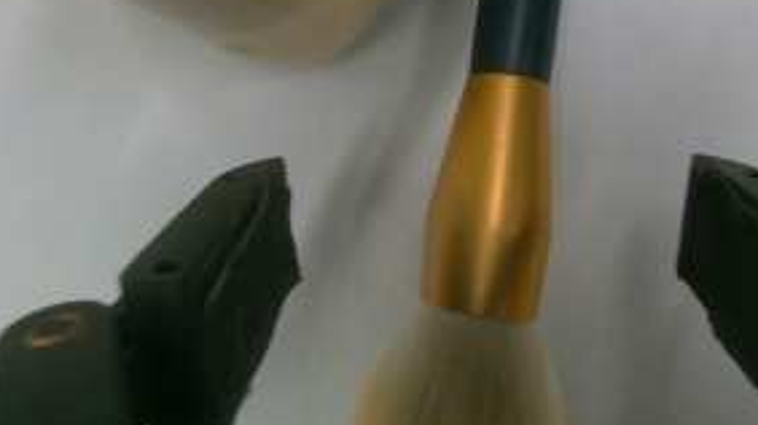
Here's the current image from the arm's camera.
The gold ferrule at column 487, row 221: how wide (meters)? 0.022m, roughly.
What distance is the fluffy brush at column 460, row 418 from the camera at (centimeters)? Roughly 9.5cm from the viewpoint.
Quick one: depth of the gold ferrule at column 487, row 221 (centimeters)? The gold ferrule at column 487, row 221 sits about 10.7cm away.
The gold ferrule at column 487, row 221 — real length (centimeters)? close to 4.5cm
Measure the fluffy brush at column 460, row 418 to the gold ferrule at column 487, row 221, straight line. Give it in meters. roughly 0.033m
